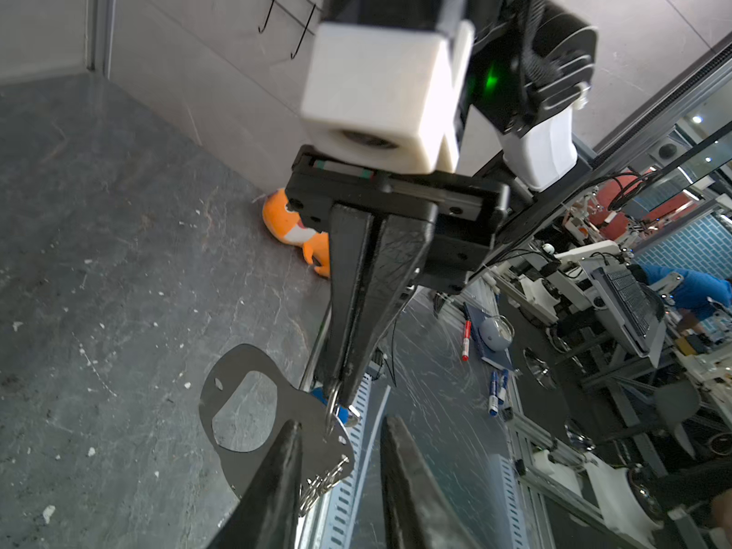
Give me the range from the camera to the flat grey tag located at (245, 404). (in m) 0.448m.
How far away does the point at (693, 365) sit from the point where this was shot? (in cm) 245.3cm.
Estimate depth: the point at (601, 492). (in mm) 791mm.
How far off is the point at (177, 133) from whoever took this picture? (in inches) 26.7in.
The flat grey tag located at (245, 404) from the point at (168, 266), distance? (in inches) 9.8in.
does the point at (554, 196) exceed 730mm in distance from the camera No.
